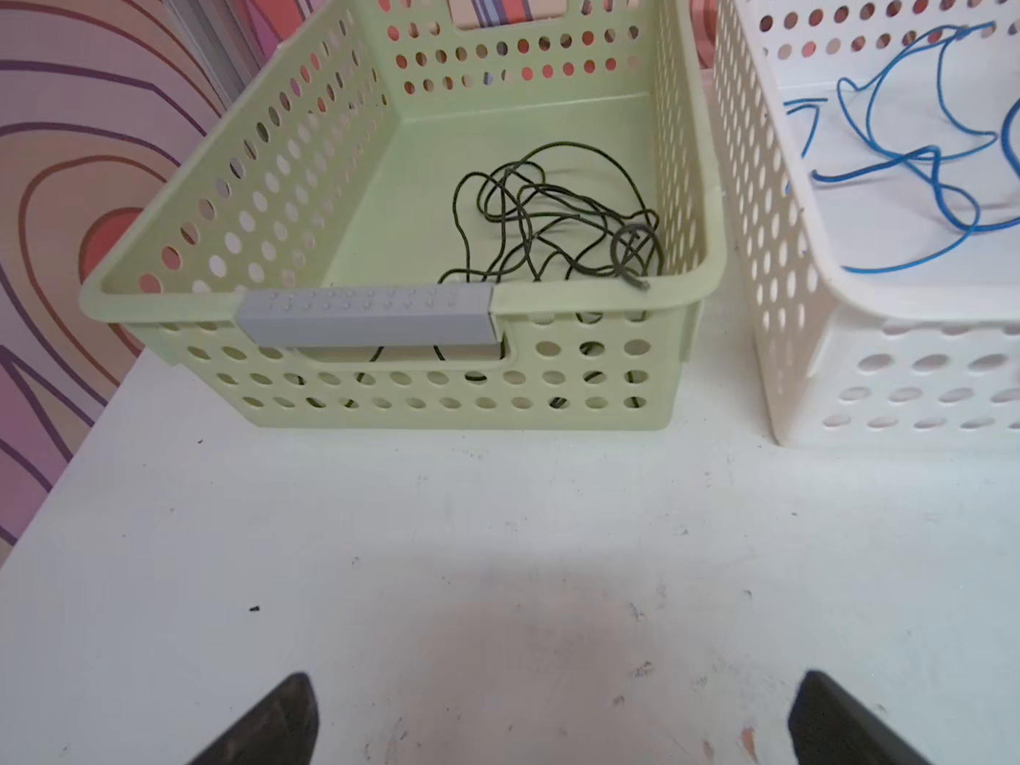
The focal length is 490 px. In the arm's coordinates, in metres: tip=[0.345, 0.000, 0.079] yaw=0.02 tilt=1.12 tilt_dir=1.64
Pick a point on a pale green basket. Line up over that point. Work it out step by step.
Pale green basket: pixel (392, 101)
Going straight down, the gripper lands at: (575, 750)
Error right in the image ≈ -0.117 m
Error up in the image ≈ 0.379 m
Image right, in the arm's axes = (cos(yaw), sin(yaw)) = (cos(0.02), sin(0.02)) = (1.000, 0.020)
Image up, in the arm's axes = (-sin(yaw), cos(yaw)) = (-0.020, 1.000)
Move = error right · image right + error up · image up = -0.117 · (1.000, 0.020) + 0.379 · (-0.020, 1.000) = (-0.125, 0.377) m
Target = tip + move = (0.345, 0.000) + (-0.125, 0.377) = (0.220, 0.377) m
Length of the move = √((-0.125)² + 0.377²) = 0.397 m
Lined up before the move (within 0.02 m)? 0.397 ≥ 0.02, so no
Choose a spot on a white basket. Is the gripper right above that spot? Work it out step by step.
White basket: pixel (949, 353)
Going straight down, the gripper lands at: (575, 750)
Error right in the image ≈ 0.112 m
Error up in the image ≈ 0.079 m
Image right, in the arm's axes = (cos(yaw), sin(yaw)) = (cos(0.02), sin(0.02)) = (1.000, 0.020)
Image up, in the arm's axes = (-sin(yaw), cos(yaw)) = (-0.020, 1.000)
Move = error right · image right + error up · image up = 0.112 · (1.000, 0.020) + 0.079 · (-0.020, 1.000) = (0.110, 0.081) m
Target = tip + move = (0.345, 0.000) + (0.110, 0.081) = (0.455, 0.081) m
Length of the move = √(0.110² + 0.081²) = 0.137 m
Lined up (within 0.02 m)? 0.137 ≥ 0.02, so no
